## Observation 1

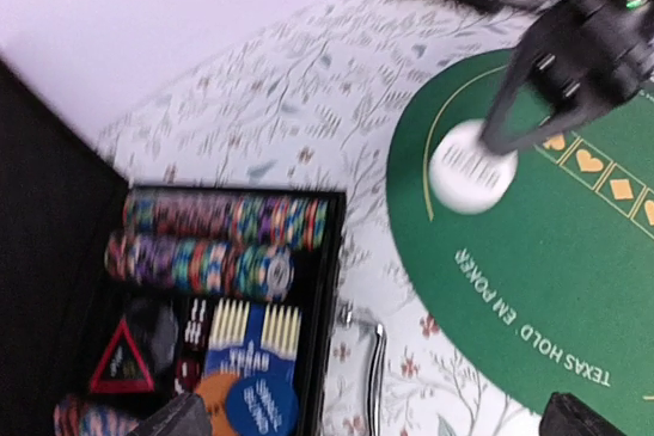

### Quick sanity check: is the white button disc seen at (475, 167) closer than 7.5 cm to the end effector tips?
No

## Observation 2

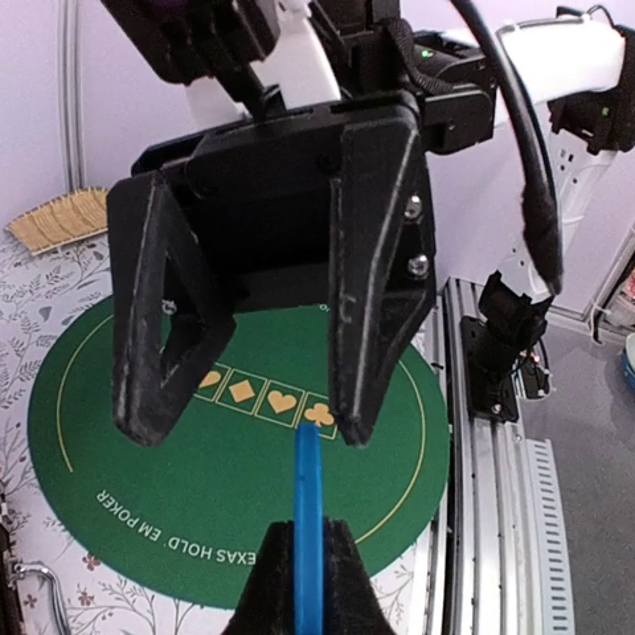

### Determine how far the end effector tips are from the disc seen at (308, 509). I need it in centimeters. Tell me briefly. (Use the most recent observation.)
I'd put it at 2.3 cm.

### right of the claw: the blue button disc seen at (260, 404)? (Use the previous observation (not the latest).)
No

